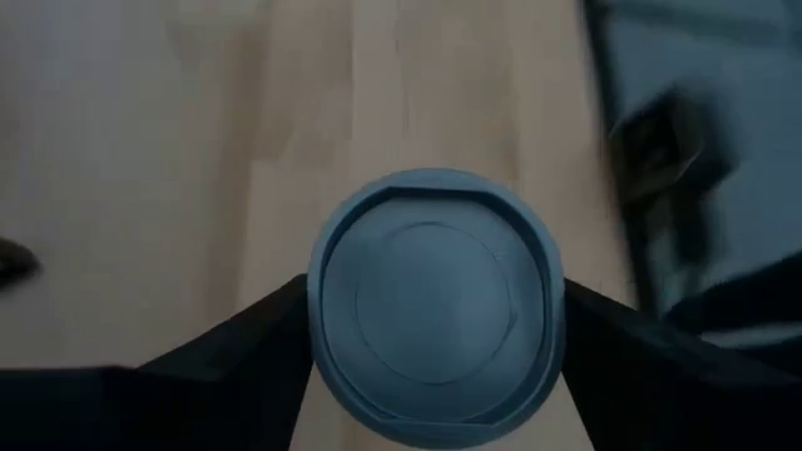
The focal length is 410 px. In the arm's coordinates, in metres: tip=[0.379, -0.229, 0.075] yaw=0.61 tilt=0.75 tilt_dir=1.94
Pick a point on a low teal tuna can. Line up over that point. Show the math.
Low teal tuna can: pixel (432, 307)
Spot straight below the gripper: (441, 300)
Gap right in the image ≈ -0.005 m
Gap up in the image ≈ -0.004 m
Image right, in the arm's axes = (cos(yaw), sin(yaw)) = (cos(0.61), sin(0.61)) = (0.820, 0.573)
Image up, in the arm's axes = (-sin(yaw), cos(yaw)) = (-0.573, 0.820)
Move = gap right * image right + gap up * image up = -0.005 * (0.820, 0.573) + (-0.004) * (-0.573, 0.820) = (-0.002, -0.006) m
New position = tip + move = (0.379, -0.229) + (-0.002, -0.006) = (0.377, -0.235) m
Length of the move = sqrt((-0.002)^2 + (-0.006)^2) = 0.006 m
Lined up already (within 0.02 m)? 0.006 < 0.02, so yes
